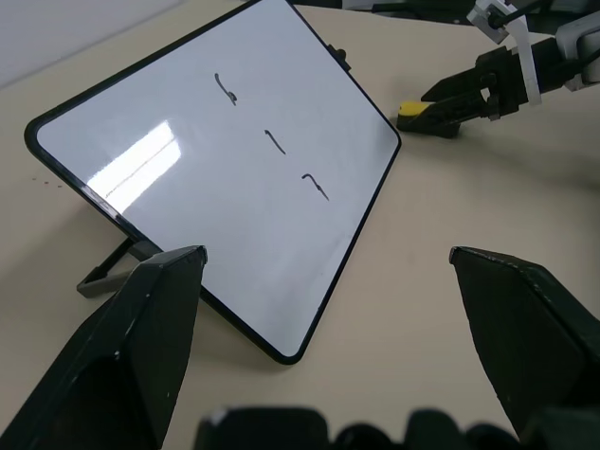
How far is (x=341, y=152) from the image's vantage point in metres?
0.35

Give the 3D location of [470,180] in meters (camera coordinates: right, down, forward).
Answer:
(0.165, -0.043, 0.362)

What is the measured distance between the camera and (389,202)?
1.142 feet

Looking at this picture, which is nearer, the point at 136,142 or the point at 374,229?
the point at 136,142

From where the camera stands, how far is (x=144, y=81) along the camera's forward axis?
24.4 centimetres

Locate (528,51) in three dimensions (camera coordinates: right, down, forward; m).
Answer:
(0.199, -0.151, 0.323)

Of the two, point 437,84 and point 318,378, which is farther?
point 437,84

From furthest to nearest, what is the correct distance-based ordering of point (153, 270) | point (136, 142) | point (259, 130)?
point (259, 130) → point (136, 142) → point (153, 270)

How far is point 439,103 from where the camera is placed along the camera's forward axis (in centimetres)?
38.8

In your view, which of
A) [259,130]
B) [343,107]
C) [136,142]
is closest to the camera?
[136,142]

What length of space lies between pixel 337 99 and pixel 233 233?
194 mm

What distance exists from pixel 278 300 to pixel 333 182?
12.2cm

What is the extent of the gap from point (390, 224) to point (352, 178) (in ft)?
0.18

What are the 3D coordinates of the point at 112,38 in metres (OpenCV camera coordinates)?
(-0.320, -0.319, 0.630)

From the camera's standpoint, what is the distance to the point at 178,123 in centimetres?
25.1

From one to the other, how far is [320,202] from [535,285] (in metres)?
0.25

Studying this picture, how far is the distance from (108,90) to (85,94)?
0.01 metres

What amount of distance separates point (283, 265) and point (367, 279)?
69mm

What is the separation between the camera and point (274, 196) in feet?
0.93

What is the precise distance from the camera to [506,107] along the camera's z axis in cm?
35.7

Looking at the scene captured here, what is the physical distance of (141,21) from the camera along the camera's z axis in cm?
68.7

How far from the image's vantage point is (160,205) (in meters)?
0.23

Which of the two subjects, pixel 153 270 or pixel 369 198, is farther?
pixel 369 198
